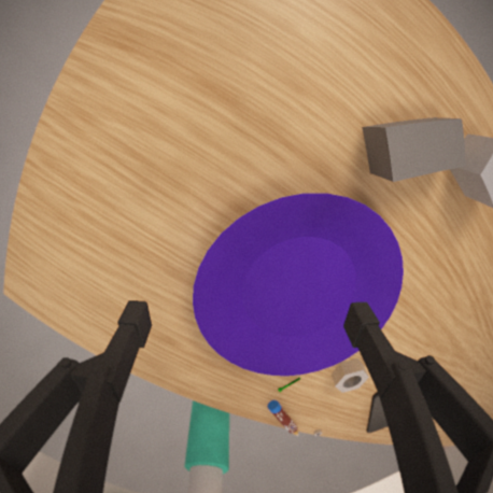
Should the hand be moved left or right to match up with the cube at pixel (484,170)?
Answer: right
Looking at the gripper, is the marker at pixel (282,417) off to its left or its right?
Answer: right
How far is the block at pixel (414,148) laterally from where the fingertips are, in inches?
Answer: right 4.7 in
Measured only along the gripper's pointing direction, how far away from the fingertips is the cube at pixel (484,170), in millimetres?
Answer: 57 mm
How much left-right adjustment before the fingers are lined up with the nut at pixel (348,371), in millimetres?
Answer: right 126 mm
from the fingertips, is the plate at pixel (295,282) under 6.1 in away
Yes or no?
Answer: yes
